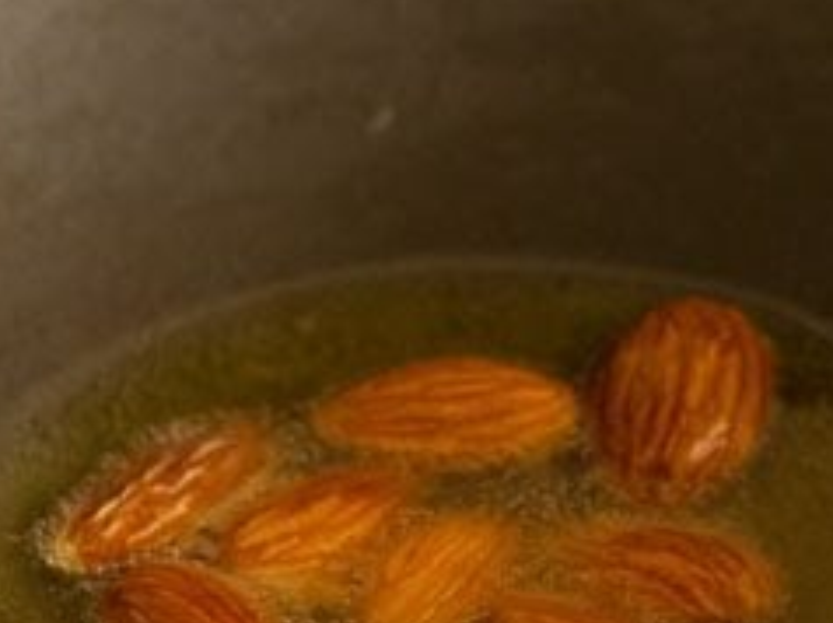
range to the browned almond at pixel [453, 414]: 34.4 centimetres
range to the spot at [726, 337]: 34.6 centimetres
camera depth of the spot at [708, 603]: 33.2 centimetres
d(the browned almond at pixel [453, 414], the spot at [19, 614]): 4.1 centimetres
depth of the spot at [19, 614]: 33.0 centimetres
camera depth of the spot at [250, 29]: 34.7 centimetres
